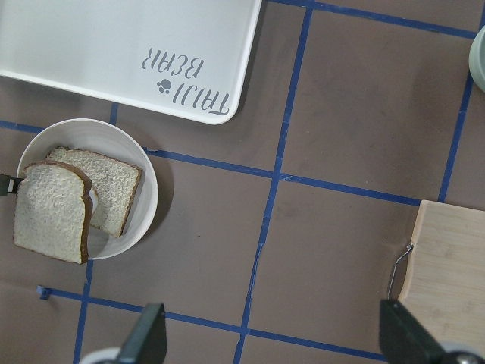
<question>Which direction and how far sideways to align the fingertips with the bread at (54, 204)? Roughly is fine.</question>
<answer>0.26 m to the left</answer>
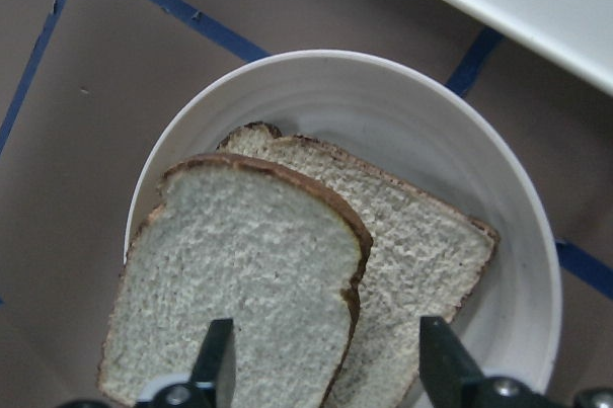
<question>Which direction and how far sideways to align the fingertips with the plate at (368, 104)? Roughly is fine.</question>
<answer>0.02 m to the right</answer>
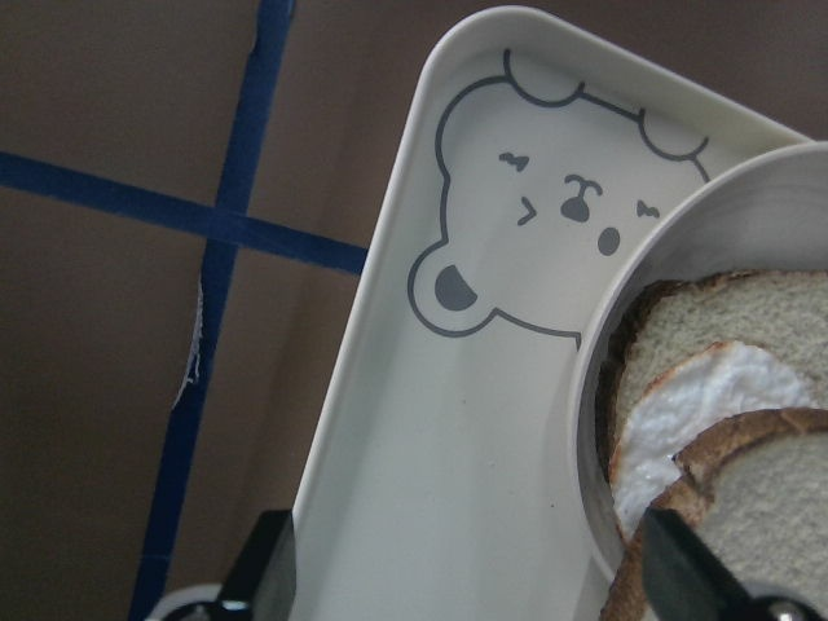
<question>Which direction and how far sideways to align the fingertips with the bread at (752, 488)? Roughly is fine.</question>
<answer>0.09 m to the right</answer>
